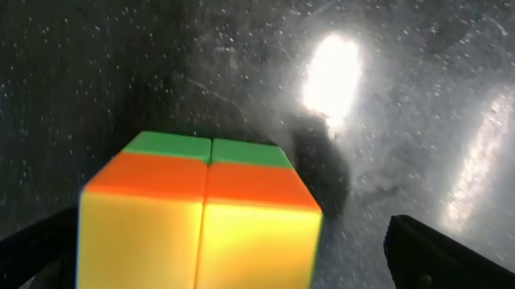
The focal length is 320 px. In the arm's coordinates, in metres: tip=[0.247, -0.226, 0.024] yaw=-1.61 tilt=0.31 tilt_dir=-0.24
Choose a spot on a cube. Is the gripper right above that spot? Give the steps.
Cube: pixel (263, 217)
Where the gripper would land: (242, 214)
Error right in the image ~ 0.003 m
Error up in the image ~ 0.014 m
Image right, in the arm's axes = (cos(yaw), sin(yaw)) = (cos(-1.61), sin(-1.61)) = (-0.039, -0.999)
Image up, in the arm's axes = (-sin(yaw), cos(yaw)) = (0.999, -0.039)
Move = error right * image right + error up * image up = 0.003 * (-0.039, -0.999) + 0.014 * (0.999, -0.039) = (0.014, -0.004) m
Target = tip + move = (0.247, -0.226) + (0.014, -0.004) = (0.261, -0.230) m
Distance to move = sqrt(0.014**2 + (-0.004)**2) = 0.015 m
Lined up (within 0.02 m)? 0.015 < 0.02, so yes
